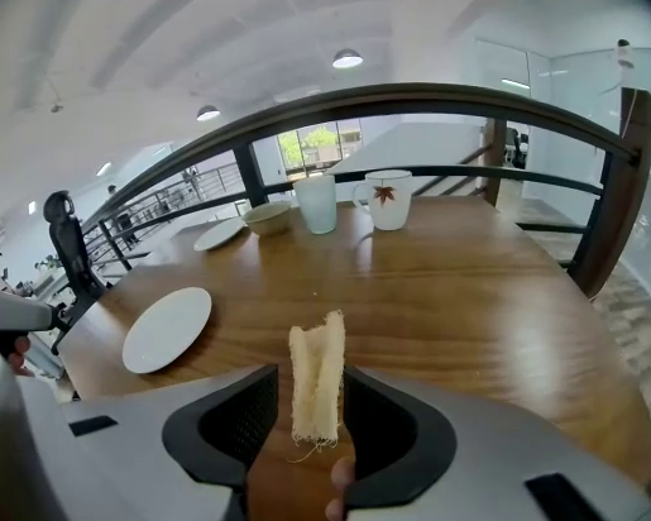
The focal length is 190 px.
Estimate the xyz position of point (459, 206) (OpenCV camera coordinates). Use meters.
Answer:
(0.298, -0.122, 0.376)

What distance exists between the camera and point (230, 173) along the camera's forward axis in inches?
147.27

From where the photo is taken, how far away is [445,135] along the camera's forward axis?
1.487m

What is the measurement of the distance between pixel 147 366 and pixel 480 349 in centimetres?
35.5

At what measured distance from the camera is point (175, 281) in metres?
0.320

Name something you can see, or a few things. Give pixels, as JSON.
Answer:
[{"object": "sponge", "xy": [317, 363]}]

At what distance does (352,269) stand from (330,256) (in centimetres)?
5.2

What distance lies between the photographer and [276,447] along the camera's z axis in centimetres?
9.9

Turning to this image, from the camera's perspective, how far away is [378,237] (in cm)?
31.9

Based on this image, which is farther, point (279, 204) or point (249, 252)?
point (279, 204)

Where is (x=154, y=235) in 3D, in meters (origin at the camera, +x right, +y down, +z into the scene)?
(-3.356, -0.539, 2.996)

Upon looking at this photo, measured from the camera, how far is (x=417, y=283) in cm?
21.5

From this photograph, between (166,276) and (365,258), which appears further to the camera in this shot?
(166,276)

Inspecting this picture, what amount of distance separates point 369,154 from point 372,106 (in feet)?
4.581

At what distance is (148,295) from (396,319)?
0.444m

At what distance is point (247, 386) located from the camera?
0.068 metres

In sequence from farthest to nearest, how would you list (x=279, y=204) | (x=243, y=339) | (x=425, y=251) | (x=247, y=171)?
(x=247, y=171), (x=279, y=204), (x=425, y=251), (x=243, y=339)

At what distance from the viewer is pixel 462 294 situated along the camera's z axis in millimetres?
189
